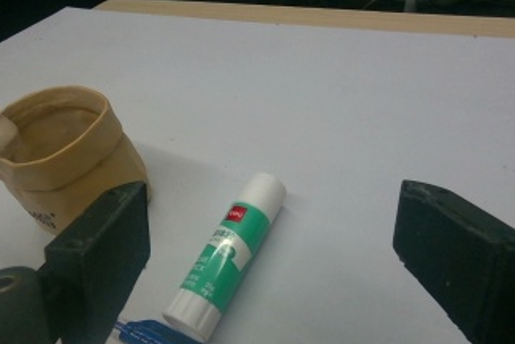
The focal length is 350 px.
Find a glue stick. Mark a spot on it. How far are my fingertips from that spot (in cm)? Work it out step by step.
Where the fingertips would meet: at (267, 206), depth ≈ 11.2 cm
Glue stick: at (192, 314), depth ≈ 15.3 cm
Forward = object depth − fingertip depth = 15.3 − 11.2 = 4.1 cm
Right of the fingertips ≈ -3.0 cm
Down from the fingertips ≈ 5.1 cm
Straight-line distance = √(forward² + right² + down²) = √(4.1² + (-3.0)² + 5.1²) = 7.2 cm
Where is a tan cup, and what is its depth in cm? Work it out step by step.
Pixel: (73, 159)
Edges: (9, 187), (119, 124)
Size in pixels = √((119 − 9)² + (187 − 124)²) = 127 px
Real size ≈ 6.5 cm
Depth = focal length × real size ÷ size in pixels = 350 × 6.5 ÷ 127 = 17.9 cm
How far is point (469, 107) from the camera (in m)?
0.250
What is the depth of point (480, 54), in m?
0.291
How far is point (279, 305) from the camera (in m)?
0.175
